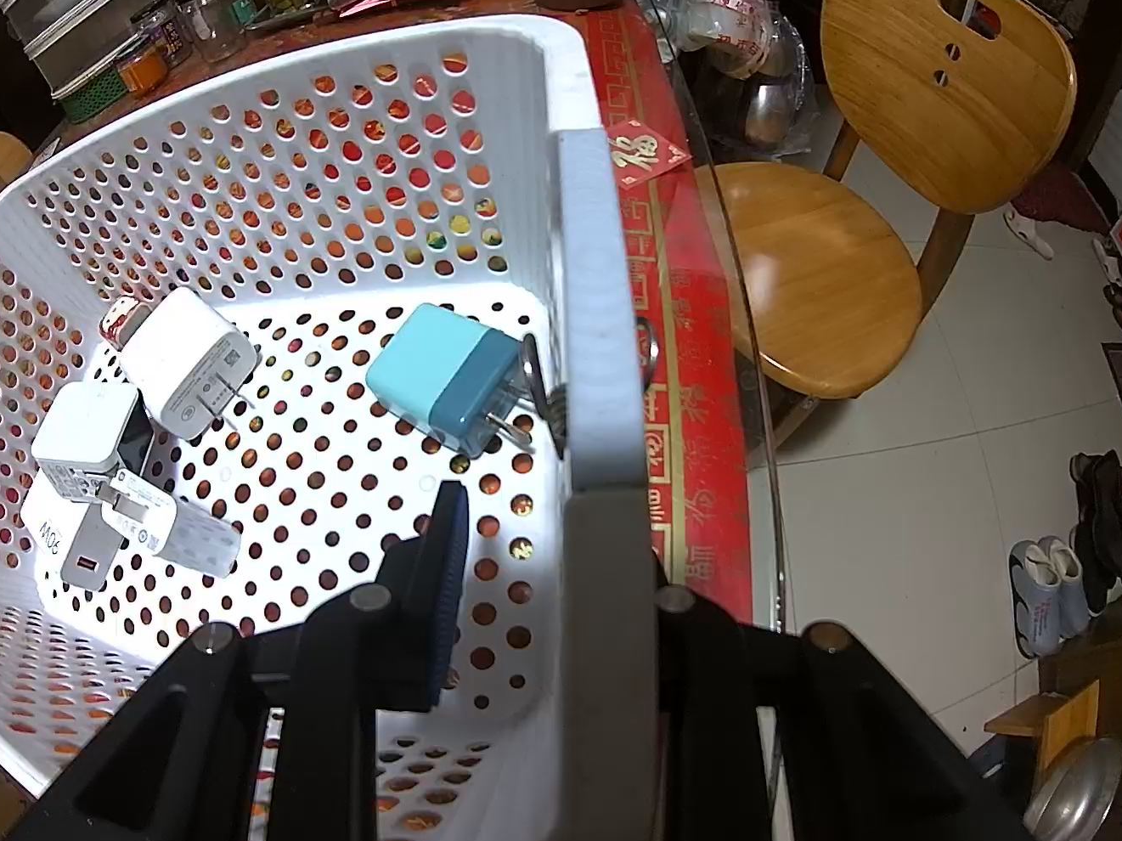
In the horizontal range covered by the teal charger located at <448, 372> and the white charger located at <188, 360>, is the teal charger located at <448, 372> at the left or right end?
Right.
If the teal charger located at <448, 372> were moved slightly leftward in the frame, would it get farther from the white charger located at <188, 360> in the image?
No.
